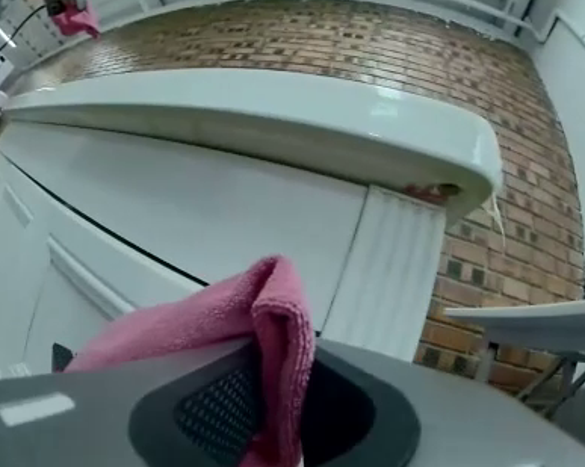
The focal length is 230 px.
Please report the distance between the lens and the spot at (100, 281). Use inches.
5.3 in
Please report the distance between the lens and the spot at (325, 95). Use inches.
4.7 in
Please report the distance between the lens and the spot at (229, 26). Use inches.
44.3 in
